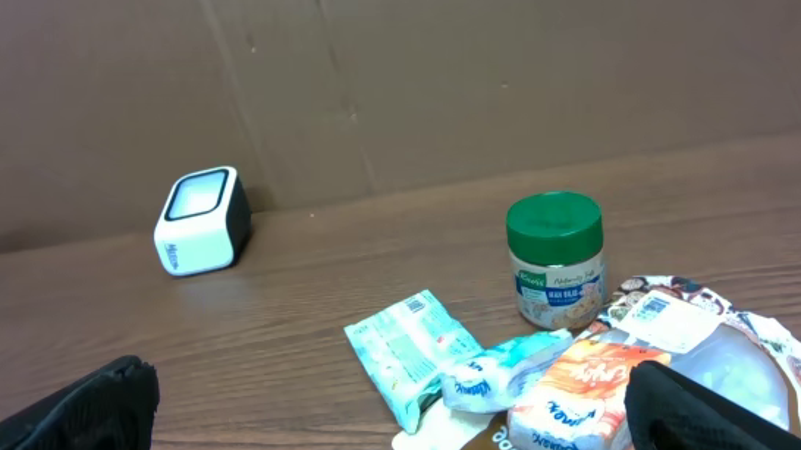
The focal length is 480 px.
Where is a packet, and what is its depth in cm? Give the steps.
Location: (410, 340)
Edges: (375, 382), (463, 327)
Size in pixels = sqrt((463 - 375)^2 + (382 - 327)^2) = 104 px
Actual size: about 7.1 cm
Depth = focal length * actual size / size in pixels = 480 * 7.1 / 104 = 32.8 cm
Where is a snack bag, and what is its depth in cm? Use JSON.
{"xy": [569, 430], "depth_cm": 20.6}
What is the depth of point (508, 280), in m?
0.41
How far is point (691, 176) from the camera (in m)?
0.50
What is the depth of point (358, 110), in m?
0.61
